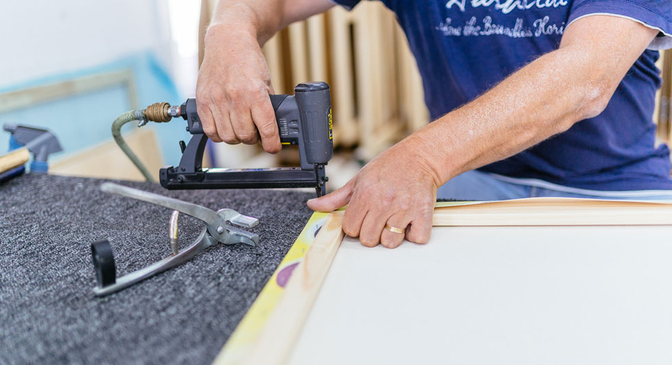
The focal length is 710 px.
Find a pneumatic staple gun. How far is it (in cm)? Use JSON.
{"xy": [292, 129], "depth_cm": 86.0}
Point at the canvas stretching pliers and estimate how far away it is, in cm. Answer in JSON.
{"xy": [178, 256], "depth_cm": 74.8}
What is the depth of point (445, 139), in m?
0.81
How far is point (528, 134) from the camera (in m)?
0.83
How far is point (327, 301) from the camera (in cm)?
69.5
